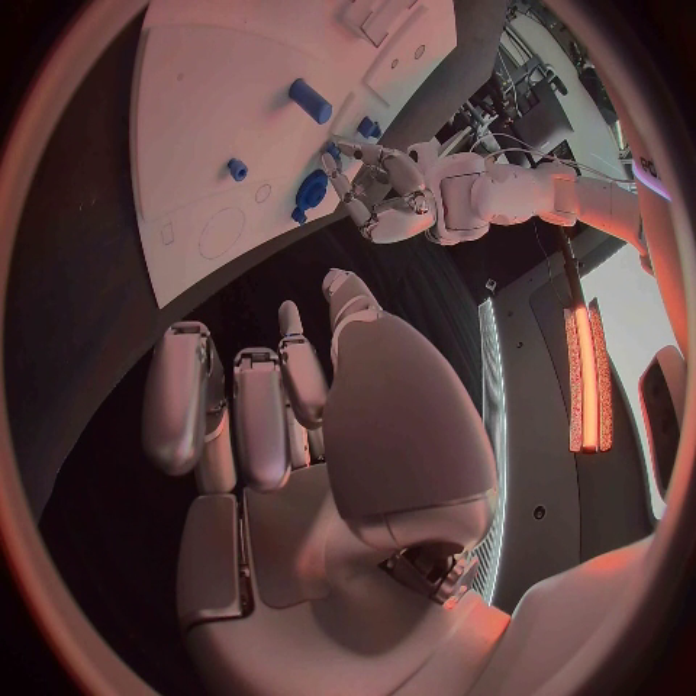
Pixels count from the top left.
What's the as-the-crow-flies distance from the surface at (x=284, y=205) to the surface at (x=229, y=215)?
approximately 101 millimeters
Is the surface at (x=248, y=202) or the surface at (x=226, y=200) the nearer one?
the surface at (x=226, y=200)
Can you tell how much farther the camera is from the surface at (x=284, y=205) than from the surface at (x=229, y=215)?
approximately 76 millimeters
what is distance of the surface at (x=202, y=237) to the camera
approximately 168 millimeters
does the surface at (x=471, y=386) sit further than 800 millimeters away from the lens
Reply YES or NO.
YES
